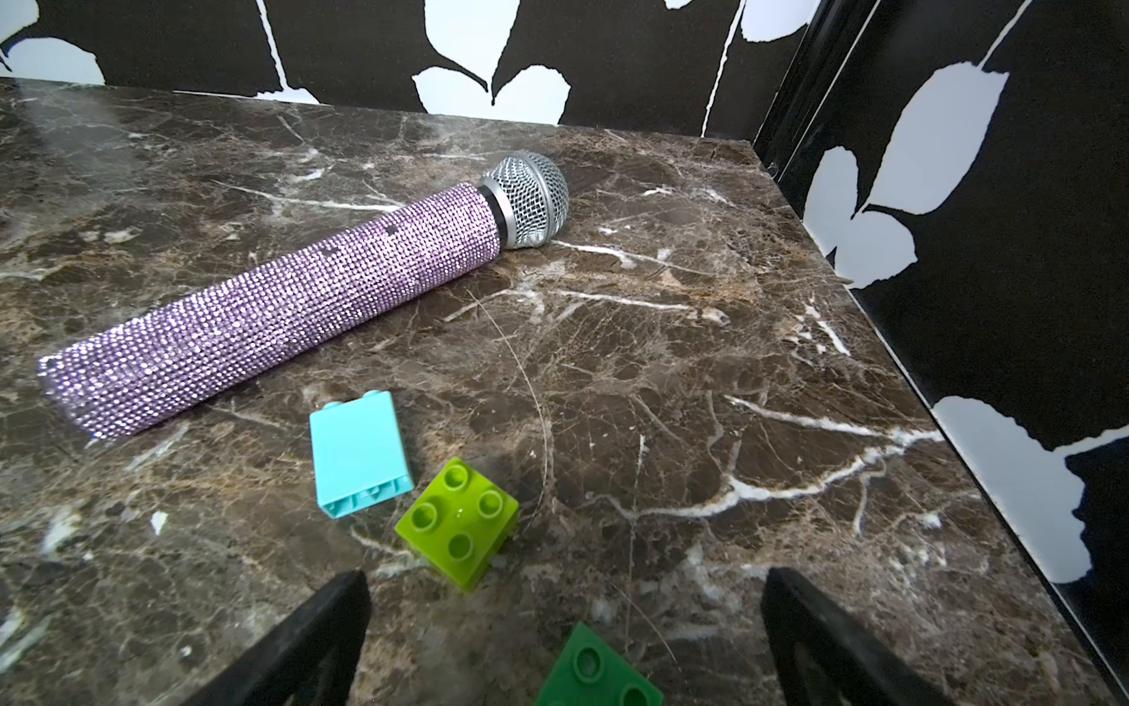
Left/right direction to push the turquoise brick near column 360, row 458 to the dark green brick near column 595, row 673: right.
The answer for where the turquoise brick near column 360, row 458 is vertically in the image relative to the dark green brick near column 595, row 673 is up.
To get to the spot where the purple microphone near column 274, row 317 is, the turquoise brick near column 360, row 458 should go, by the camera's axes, 0.043 meters left, 0.052 meters up and 0.013 meters forward.
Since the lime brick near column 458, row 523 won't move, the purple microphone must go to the right in the image to meet it.
